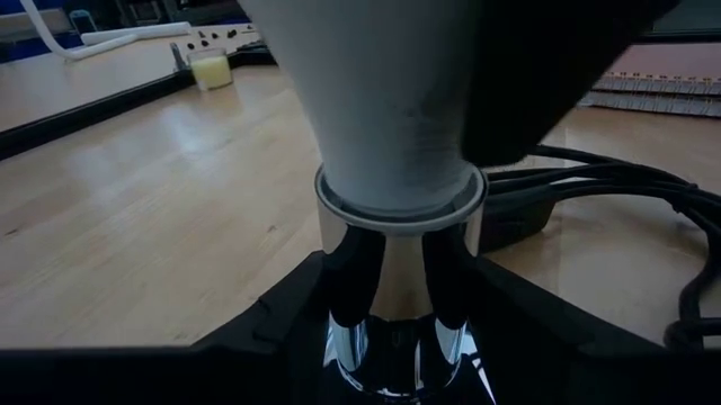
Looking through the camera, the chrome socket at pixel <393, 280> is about 8.3 centimetres away.
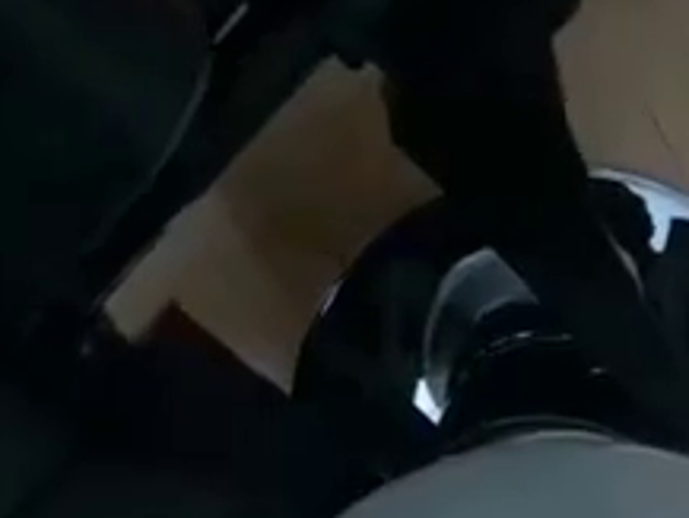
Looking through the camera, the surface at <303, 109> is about 19.7 centimetres away.
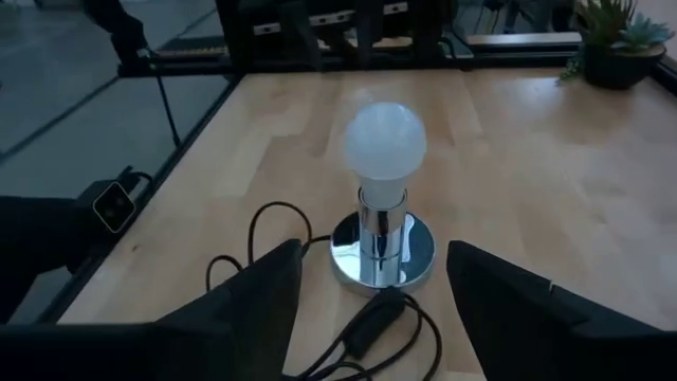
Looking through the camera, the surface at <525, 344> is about 6.7 centimetres away.
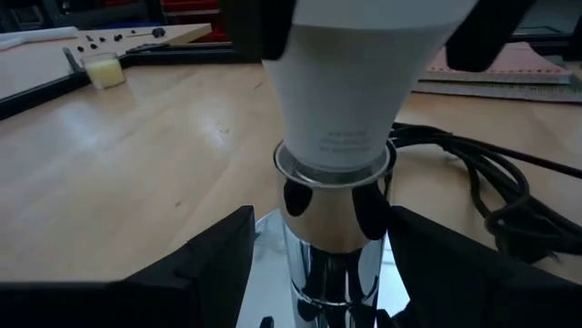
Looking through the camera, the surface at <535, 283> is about 5.3 centimetres away.
